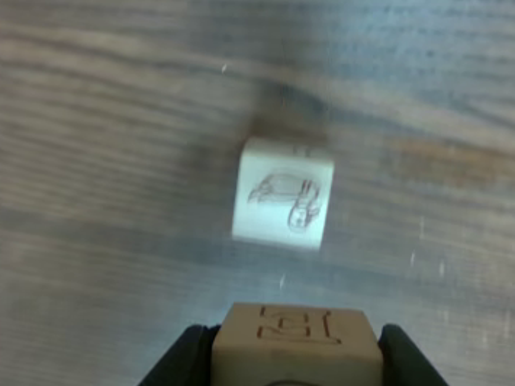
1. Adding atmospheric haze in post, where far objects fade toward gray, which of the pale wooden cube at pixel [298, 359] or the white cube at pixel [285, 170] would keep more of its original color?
the pale wooden cube
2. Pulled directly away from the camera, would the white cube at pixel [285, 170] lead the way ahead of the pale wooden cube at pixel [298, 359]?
yes
